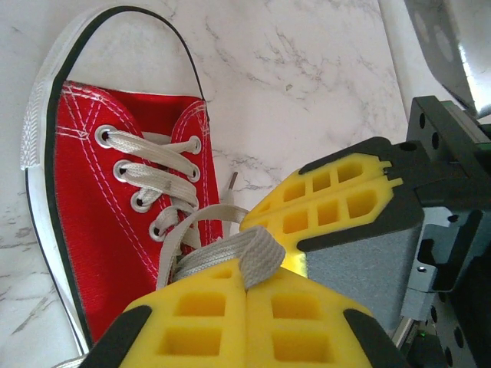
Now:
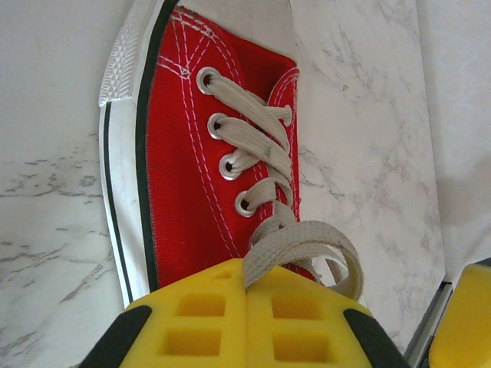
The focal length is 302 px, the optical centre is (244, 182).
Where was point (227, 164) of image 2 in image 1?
[137, 200]
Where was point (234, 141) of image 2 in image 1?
[136, 182]
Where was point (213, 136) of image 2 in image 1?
[120, 180]
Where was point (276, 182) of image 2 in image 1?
[178, 209]
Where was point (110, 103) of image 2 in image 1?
[27, 168]
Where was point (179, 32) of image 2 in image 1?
[71, 103]
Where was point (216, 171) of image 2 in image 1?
[129, 207]
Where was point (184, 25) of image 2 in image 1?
[74, 96]
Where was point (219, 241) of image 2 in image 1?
[137, 265]
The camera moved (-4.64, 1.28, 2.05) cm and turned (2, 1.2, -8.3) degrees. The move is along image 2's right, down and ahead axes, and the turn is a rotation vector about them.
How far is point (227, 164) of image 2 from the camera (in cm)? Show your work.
In image 1: (137, 200)
Lens distortion: small
Corrected for the turn = (137, 200) rotated by (-2, -1.2, 8.3) degrees = (127, 194)
Parallax in x = 127 - 227 = -100 px
Pixels from centre = 127 - 244 = -117 px
Depth = (focal length × move right - pixels from centre × move ahead) / parallax = (302 × (-4.64) - (-117) × 2.05) / (-100) = (-1401.28 - (-239.85)) / (-100) = -1161.43 / (-100) = 11.6 cm
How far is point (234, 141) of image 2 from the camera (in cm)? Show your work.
In image 1: (136, 182)
Lens distortion: small
Corrected for the turn = (136, 182) rotated by (-2, -1.2, 8.3) degrees = (129, 176)
Parallax in x = 129 - 234 = -105 px
Pixels from centre = 129 - 244 = -115 px
Depth = (focal length × move right - pixels from centre × move ahead) / parallax = (302 × (-4.64) - (-115) × 2.05) / (-105) = (-1401.28 - (-235.75)) / (-105) = -1165.53 / (-105) = 11.1 cm
